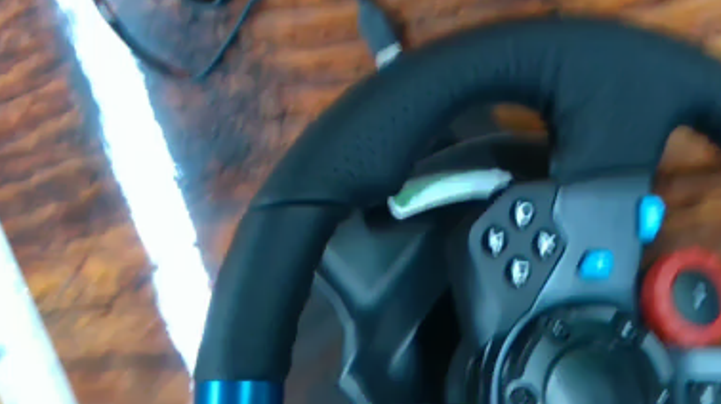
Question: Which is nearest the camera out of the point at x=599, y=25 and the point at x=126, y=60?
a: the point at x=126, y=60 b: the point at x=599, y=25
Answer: b

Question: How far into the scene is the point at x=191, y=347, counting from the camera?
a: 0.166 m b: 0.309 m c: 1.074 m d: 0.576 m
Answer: d

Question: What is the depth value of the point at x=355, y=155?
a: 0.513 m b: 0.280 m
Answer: b

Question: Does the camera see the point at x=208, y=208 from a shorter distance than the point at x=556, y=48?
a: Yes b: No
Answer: b

